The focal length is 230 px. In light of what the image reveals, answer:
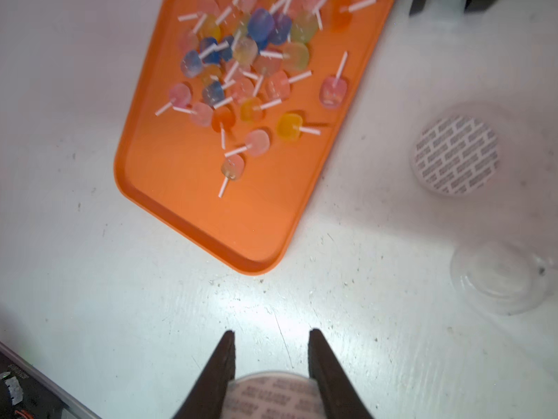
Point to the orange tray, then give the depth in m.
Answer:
(204,217), 0.236 m

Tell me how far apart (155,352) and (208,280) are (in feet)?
0.35

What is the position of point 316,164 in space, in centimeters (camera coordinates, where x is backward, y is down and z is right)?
(-19.9, -3.6, 3.1)

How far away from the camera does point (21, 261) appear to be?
348 mm

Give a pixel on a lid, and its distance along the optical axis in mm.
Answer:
(272, 393), 59 mm

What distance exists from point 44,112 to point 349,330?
477 millimetres

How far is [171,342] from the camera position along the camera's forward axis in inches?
9.95

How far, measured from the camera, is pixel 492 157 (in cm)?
16.4

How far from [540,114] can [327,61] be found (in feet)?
0.49

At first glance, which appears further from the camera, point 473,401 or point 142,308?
point 142,308

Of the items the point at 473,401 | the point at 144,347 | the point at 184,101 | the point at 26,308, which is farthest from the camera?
the point at 26,308

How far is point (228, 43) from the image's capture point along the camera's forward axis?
8.68 inches

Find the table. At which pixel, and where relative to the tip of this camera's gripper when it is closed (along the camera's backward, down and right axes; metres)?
(60, 145), offset (-0.224, -0.133, -0.304)

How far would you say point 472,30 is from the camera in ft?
0.55

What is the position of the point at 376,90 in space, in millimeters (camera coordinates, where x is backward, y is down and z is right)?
(-188, -88, 77)

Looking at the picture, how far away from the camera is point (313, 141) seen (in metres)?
0.20

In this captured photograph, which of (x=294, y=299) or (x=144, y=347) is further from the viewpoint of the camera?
(x=144, y=347)

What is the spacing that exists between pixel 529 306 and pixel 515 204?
6.3 cm

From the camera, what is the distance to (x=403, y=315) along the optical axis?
18.1cm

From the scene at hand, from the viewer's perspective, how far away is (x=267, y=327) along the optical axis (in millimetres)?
217
